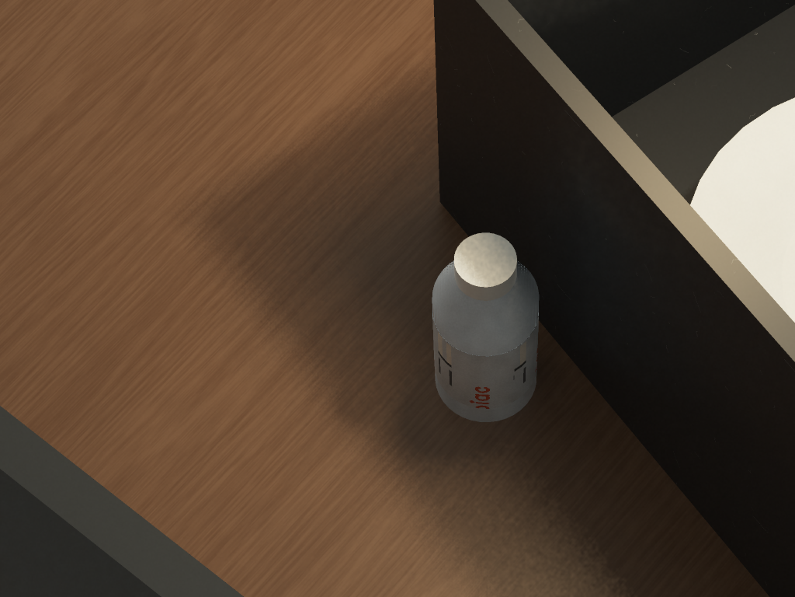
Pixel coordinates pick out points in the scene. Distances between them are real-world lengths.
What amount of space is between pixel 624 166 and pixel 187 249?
12.74 inches

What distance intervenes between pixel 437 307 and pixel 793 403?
0.22 m

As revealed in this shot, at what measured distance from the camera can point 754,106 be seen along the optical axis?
4.840ft

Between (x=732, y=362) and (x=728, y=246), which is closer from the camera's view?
(x=732, y=362)

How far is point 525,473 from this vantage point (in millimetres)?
1375

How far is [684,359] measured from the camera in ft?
4.15

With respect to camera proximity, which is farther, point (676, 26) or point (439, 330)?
point (676, 26)

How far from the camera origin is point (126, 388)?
4.612 feet

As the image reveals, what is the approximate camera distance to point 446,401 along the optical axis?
1.39 metres

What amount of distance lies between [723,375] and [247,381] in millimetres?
283

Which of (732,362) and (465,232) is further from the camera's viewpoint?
(465,232)

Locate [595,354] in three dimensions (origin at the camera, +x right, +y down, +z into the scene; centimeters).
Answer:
(9.9, 2.8, 136.8)

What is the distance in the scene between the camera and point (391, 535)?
53.55 inches

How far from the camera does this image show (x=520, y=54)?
4.059 feet

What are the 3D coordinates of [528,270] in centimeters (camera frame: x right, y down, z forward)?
(6.4, -1.4, 133.8)

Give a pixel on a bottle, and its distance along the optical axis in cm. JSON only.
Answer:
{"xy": [485, 330], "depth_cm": 131.5}

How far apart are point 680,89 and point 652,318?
0.25 m

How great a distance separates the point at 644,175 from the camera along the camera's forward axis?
3.938 feet
